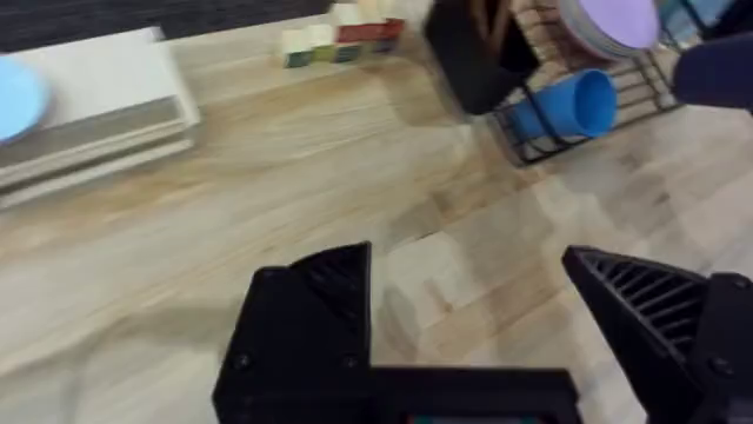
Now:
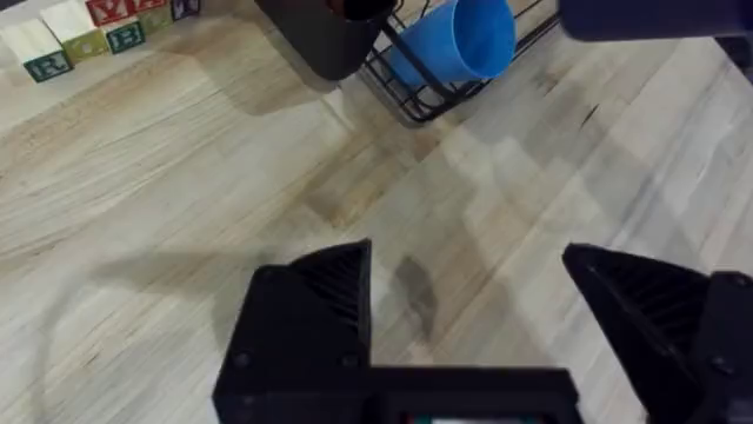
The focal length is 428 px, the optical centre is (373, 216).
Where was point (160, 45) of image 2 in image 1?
[361, 64]
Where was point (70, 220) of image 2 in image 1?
[281, 156]
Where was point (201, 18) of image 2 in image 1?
[390, 55]
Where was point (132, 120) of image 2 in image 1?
[332, 106]
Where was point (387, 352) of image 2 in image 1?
[463, 320]
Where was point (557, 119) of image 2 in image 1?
[633, 194]
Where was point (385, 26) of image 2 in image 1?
[522, 84]
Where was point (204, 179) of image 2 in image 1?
[367, 157]
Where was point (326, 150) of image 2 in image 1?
[452, 162]
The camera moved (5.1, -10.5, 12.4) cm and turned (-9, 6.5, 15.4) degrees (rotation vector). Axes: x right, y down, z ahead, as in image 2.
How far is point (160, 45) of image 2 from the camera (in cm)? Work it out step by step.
Match in image 1: (361, 64)
Lens distortion: small
Without the rotation = (361, 64) rotated by (9, -6.5, -15.4) degrees = (257, -3)
Parallax in x = 257 - 160 = 97 px
Pixels from centre = 257 - 373 = -116 px
Depth = (focal length · move right - pixels from centre · move ahead) / parallax = (428 · 5.1 - (-116) · 12.4) / 97 = (2182.8 - (-1438.4)) / 97 = 3621.2 / 97 = 37.3 cm
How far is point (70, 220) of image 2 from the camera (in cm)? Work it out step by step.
Match in image 1: (281, 156)
Lens distortion: small
Without the rotation = (281, 156) rotated by (9, -6.5, -15.4) degrees = (202, 118)
Parallax in x = 202 - 70 = 132 px
Pixels from centre = 202 - 373 = -171 px
Depth = (focal length · move right - pixels from centre · move ahead) / parallax = (428 · 5.1 - (-171) · 12.4) / 132 = (2182.8 - (-2120.4)) / 132 = 4303.2 / 132 = 32.6 cm
